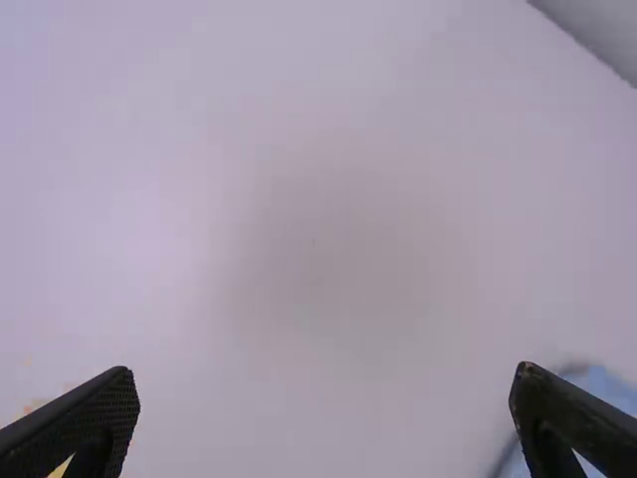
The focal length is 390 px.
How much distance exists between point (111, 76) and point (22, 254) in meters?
0.11

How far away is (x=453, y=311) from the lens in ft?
0.83

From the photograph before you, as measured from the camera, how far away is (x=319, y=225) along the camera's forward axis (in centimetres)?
24.0

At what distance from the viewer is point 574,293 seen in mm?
266

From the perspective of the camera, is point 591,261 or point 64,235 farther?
point 591,261

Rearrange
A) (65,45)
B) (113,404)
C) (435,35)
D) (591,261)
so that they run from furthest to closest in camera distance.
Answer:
(591,261)
(435,35)
(65,45)
(113,404)

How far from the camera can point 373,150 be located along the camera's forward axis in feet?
0.80

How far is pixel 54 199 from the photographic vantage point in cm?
21.8

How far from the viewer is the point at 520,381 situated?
9.0 centimetres

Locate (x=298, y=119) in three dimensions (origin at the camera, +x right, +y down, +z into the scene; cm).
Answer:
(-1.3, -7.5, 23.6)

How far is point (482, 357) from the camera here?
0.26m

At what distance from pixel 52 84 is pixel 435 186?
0.761 feet

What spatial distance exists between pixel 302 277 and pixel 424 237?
0.269 feet

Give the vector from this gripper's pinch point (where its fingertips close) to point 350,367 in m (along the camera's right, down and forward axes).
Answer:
(0.019, 0.044, 0.151)

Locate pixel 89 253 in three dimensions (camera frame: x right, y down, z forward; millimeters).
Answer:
(-132, 6, 222)

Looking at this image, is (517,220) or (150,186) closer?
(150,186)

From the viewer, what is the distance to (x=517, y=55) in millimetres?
254

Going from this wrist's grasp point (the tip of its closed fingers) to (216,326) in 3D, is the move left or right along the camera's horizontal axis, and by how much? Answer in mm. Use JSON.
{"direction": "left", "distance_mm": 63}

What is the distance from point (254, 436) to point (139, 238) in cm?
13.8

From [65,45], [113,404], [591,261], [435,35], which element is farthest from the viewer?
[591,261]

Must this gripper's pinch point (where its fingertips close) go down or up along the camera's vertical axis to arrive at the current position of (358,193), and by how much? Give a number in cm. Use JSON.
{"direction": "up", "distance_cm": 6.6}

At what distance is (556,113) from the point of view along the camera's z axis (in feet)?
0.85

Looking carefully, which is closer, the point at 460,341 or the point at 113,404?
the point at 113,404

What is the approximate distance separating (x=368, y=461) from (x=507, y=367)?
11.1 cm

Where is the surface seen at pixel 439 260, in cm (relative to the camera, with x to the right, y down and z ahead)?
(7.7, 1.1, 25.2)

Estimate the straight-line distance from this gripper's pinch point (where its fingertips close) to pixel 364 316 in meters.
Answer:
0.15

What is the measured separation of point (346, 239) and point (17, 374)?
0.20 m
